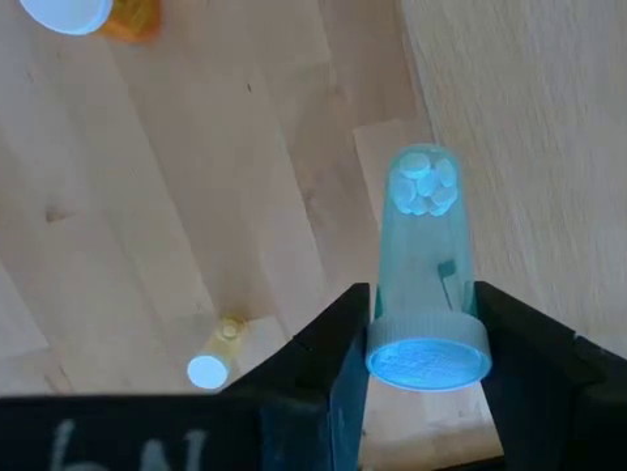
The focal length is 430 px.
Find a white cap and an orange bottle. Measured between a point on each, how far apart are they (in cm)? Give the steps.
White cap: at (429, 357), depth ~ 8.6 cm
Orange bottle: at (124, 20), depth ~ 25.2 cm
Difference across the image ~ 22.3 cm
Depth difference = 25.2 - 8.6 = 16.6 cm
Straight-line distance = sqrt(difference across the image**2 + depth difference**2) = sqrt(22.3**2 + 16.6**2) = 27.8 cm
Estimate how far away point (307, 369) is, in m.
0.064
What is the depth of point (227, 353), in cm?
30.1
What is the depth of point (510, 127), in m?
0.155
